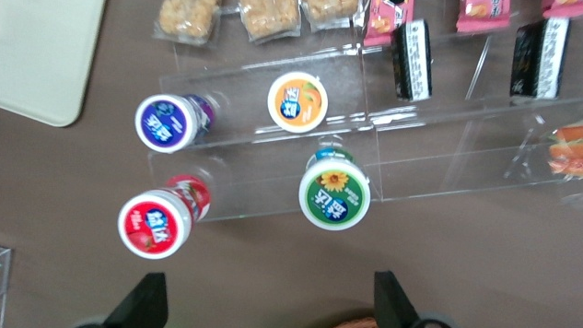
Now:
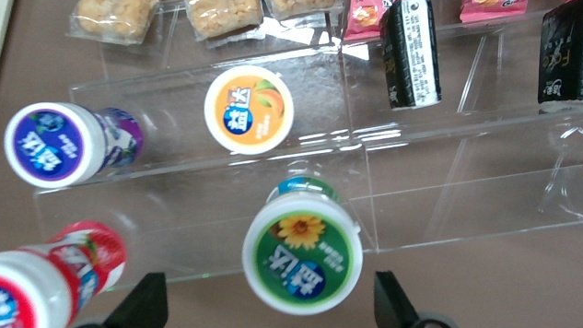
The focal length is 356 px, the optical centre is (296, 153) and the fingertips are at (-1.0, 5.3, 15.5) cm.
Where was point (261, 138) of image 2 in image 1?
[305, 122]
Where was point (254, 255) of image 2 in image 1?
[306, 194]
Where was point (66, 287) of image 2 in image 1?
[189, 213]
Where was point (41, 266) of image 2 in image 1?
[175, 199]
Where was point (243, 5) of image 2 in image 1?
[287, 15]
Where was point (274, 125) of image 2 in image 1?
[314, 113]
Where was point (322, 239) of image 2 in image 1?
[346, 186]
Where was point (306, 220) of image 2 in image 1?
[337, 175]
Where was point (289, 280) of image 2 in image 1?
[326, 209]
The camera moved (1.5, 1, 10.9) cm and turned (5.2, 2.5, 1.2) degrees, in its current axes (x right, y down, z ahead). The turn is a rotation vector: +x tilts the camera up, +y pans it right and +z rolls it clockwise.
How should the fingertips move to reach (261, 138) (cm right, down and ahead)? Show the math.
In image 1: (305, 122)
Lens distortion: small
Without the rotation = (305, 122) rotated by (-5.2, -2.5, -1.2) degrees = (289, 154)
Shift in x = 289 - 261 = 28 px
Pixels from centre = 289 - 296 = -7 px
Depth = (focal length × move right - pixels from centre × move ahead) / shift = (356 × 1.5 - (-7) × 10.9) / 28 = (534 - (-76.3)) / 28 = 610.3 / 28 = 21.8 cm
Right of the camera = (x - centre x) × depth / focal length = (261 - 296) × 21.8 / 356 = -2.1 cm
Down from the camera = (y - centre y) × depth / focal length = (138 - 153) × 21.8 / 356 = -0.9 cm
From the fingertips = (right, down, depth) - fingertips = (-2.1, -0.9, 21.8) - (-1.0, 5.3, 15.5) = (-1.1, -6.2, 6.3) cm
Between the fingers? no
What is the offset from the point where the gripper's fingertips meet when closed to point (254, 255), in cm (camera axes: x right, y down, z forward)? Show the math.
In image 1: (306, 194)
Lens distortion: small
Without the rotation = (306, 194) rotated by (-5.2, -2.5, -1.2) degrees = (292, 227)
Shift in x = 292 - 254 = 38 px
Pixels from centre = 292 - 296 = -4 px
Depth = (focal length × move right - pixels from centre × move ahead) / shift = (356 × 1.5 - (-4) × 10.9) / 38 = (534 - (-43.6)) / 38 = 577.6 / 38 = 15.2 cm
Right of the camera = (x - centre x) × depth / focal length = (254 - 296) × 15.2 / 356 = -1.8 cm
Down from the camera = (y - centre y) × depth / focal length = (255 - 153) × 15.2 / 356 = 4.4 cm
From the fingertips = (right, down, depth) - fingertips = (-1.8, 4.4, 15.2) - (-1.0, 5.3, 15.5) = (-0.8, -0.9, -0.3) cm
Between the fingers? yes
